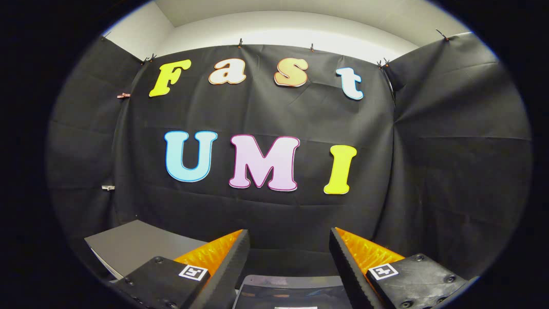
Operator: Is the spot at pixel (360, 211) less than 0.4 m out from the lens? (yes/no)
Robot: No.
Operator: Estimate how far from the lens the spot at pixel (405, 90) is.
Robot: Maybe 0.657 m.
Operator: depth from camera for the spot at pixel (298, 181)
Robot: Looks like 0.847 m.
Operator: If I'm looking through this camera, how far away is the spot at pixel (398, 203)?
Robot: 0.710 m from the camera.
